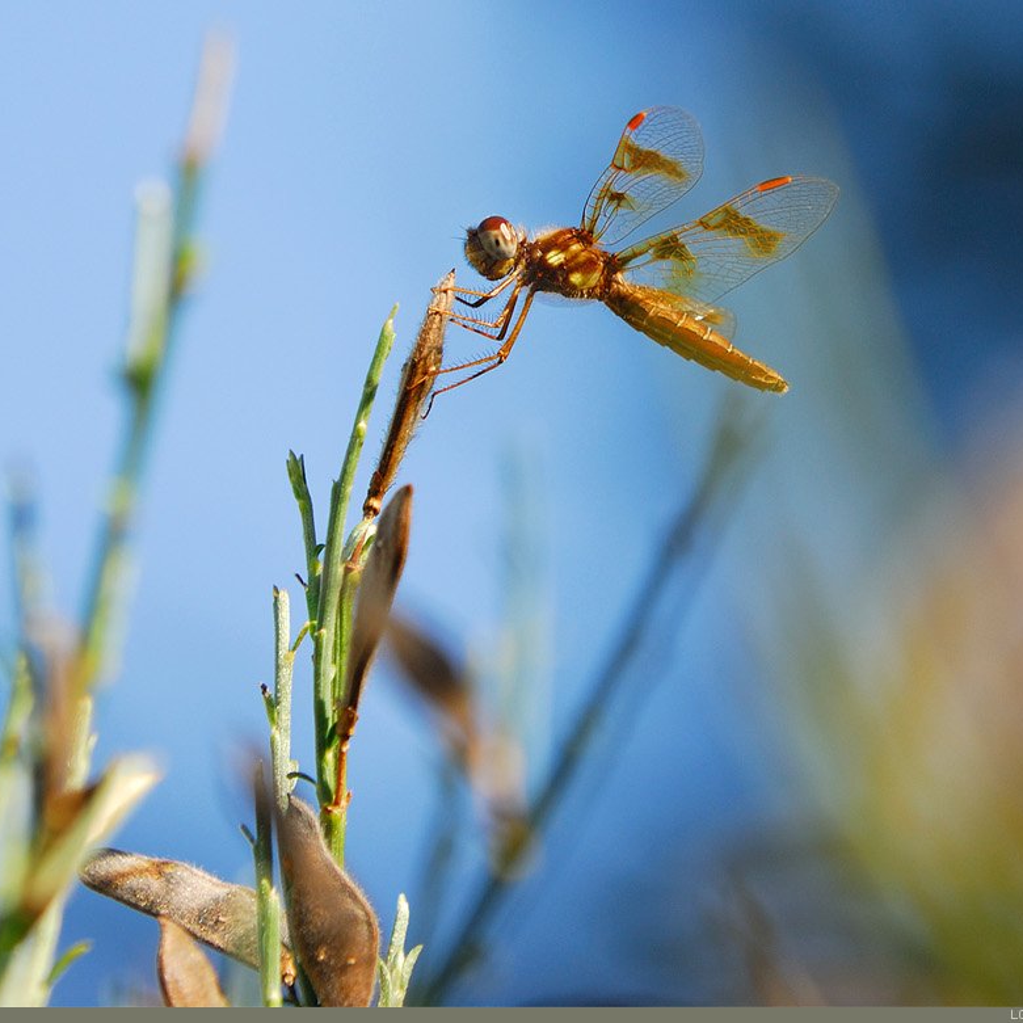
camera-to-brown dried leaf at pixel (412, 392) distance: 15.9 cm
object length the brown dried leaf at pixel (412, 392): 2.0 cm
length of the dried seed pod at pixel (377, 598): 1.7 cm
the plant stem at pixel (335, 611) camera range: 14.6 cm
